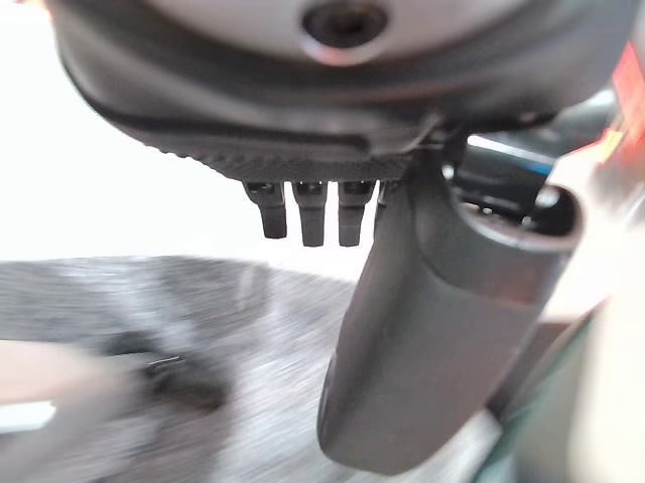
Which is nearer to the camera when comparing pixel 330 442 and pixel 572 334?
pixel 330 442

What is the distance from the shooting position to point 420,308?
2.10 inches

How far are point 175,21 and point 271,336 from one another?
49.0 centimetres

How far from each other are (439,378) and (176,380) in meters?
0.463

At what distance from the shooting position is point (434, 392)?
63 millimetres

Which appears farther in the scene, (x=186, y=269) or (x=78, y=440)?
(x=186, y=269)

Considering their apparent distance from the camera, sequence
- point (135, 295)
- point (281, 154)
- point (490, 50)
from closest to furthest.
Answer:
point (490, 50) < point (281, 154) < point (135, 295)

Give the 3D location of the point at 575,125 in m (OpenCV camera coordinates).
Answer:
(0.040, -0.021, 0.051)

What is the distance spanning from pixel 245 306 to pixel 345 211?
1.211 ft

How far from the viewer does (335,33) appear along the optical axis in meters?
0.042

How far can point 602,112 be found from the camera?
5.0cm

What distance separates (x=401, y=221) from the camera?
58mm

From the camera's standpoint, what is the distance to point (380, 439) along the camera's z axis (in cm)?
7.5

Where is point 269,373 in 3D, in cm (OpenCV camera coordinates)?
(-10.8, 19.4, 48.5)

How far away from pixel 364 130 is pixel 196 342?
0.474m

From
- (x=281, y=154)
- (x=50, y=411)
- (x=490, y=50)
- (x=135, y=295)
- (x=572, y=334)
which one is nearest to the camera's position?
(x=490, y=50)

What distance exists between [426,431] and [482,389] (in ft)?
0.061

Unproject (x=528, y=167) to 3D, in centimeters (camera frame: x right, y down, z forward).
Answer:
(3.2, -1.4, 5.2)

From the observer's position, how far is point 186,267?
0.461 meters

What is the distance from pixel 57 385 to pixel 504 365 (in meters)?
0.253

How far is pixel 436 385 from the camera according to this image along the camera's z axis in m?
0.062

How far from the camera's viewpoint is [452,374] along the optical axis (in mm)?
60

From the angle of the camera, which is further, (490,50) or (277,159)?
(277,159)
